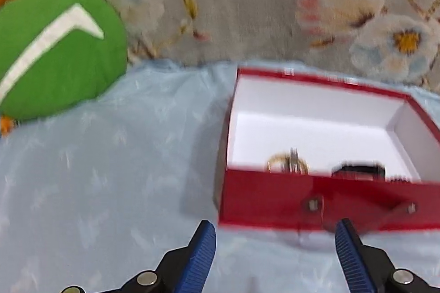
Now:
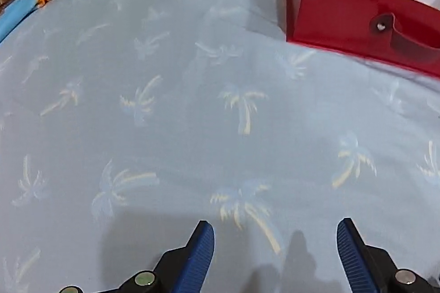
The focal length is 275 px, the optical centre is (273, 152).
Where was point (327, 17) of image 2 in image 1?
[254, 204]
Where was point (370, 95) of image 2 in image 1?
[297, 285]
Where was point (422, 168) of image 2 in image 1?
out of view
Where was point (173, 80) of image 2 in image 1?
[111, 280]
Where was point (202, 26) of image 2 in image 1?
[138, 204]
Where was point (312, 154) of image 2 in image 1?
out of view
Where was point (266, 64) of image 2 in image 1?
hidden
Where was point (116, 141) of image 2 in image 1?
out of view
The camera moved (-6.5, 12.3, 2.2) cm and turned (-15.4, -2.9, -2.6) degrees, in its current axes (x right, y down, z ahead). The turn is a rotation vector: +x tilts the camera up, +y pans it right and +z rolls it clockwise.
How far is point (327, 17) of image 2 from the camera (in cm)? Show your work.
Same point in image 1: (254, 204)
Lens distortion: too large to triangulate
Estimated depth ~ 27.0 cm
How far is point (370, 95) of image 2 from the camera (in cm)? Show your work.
Same point in image 1: (297, 285)
Lens distortion: too large to triangulate
Estimated depth ~ 26.4 cm
